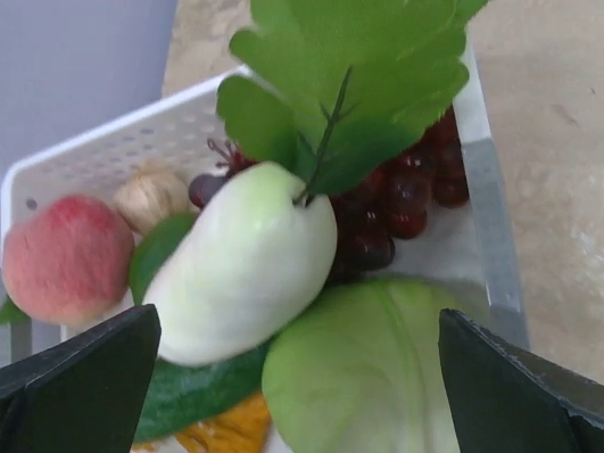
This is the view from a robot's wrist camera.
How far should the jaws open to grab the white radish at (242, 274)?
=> 55 mm.
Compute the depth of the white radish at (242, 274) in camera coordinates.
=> 180 mm.
